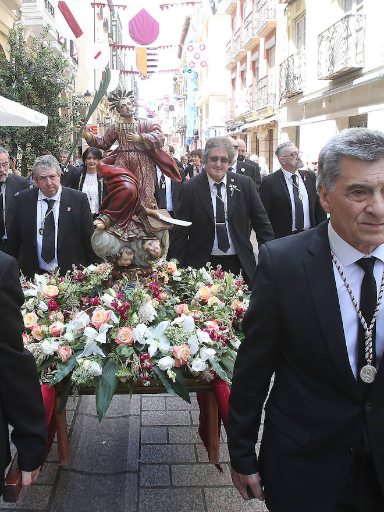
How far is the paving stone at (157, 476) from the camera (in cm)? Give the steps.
Edge pixels: (140, 475), (170, 475)
Physical size ≈ 19.3 cm
Apparent size = 170 - 140 = 30 px
Focal length ≈ 540 px
Distance from the camera = focal length · physical size / apparent size = 540 · 19.3 / 30 = 347.4 cm
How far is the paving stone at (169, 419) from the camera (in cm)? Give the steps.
Edge pixels: (141, 419), (190, 418)
Physical size ≈ 39.5 cm
Apparent size = √((190 - 141)² + (419 - 418)²) = 49 px
Distance from the camera = focal length · physical size / apparent size = 540 · 39.5 / 49 = 435.3 cm
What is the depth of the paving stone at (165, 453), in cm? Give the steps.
Edge pixels: (140, 454), (196, 453)
Physical size ≈ 38.5 cm
Apparent size = √((196 - 140)² + (454 - 453)²) = 56 px
Distance from the camera = focal length · physical size / apparent size = 540 · 38.5 / 56 = 371.2 cm
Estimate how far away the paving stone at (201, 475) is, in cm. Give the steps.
Edge pixels: (171, 473), (230, 475)
Physical size ≈ 38.1 cm
Apparent size = √((230 - 171)² + (475 - 473)²) = 59 px
Distance from the camera = focal length · physical size / apparent size = 540 · 38.1 / 59 = 348.7 cm
